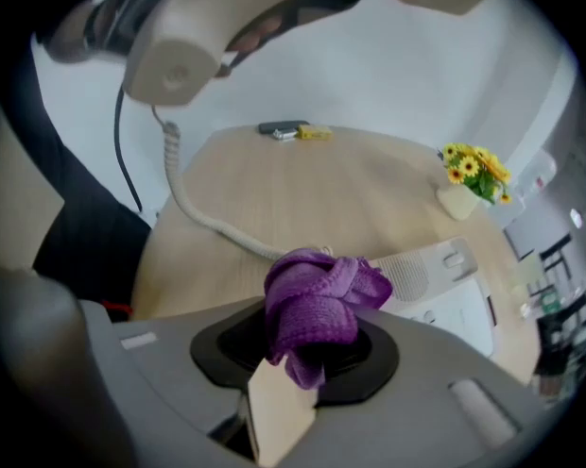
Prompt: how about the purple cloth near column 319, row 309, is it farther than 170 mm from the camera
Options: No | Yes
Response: No

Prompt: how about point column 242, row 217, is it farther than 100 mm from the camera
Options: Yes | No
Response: Yes

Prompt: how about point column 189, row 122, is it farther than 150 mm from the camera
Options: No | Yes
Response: Yes

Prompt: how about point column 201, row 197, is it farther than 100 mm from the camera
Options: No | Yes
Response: Yes

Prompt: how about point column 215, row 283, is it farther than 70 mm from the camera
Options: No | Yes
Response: Yes

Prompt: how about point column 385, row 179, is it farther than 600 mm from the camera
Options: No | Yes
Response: No

